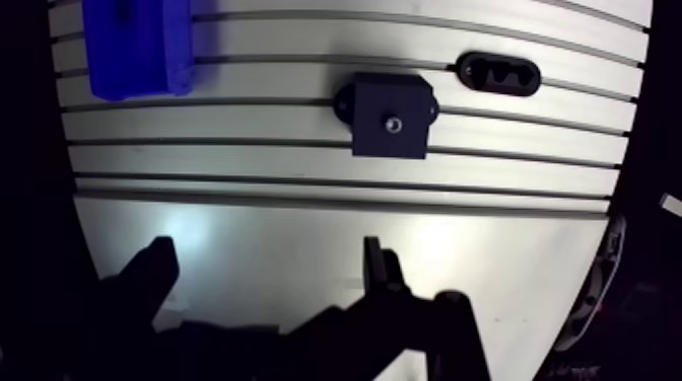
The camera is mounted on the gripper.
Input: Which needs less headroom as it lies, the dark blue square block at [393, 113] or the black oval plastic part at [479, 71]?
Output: black oval plastic part
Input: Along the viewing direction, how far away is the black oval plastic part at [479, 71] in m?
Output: 0.393
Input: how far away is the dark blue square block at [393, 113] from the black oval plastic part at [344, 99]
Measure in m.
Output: 0.074
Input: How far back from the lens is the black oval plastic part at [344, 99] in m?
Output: 0.415
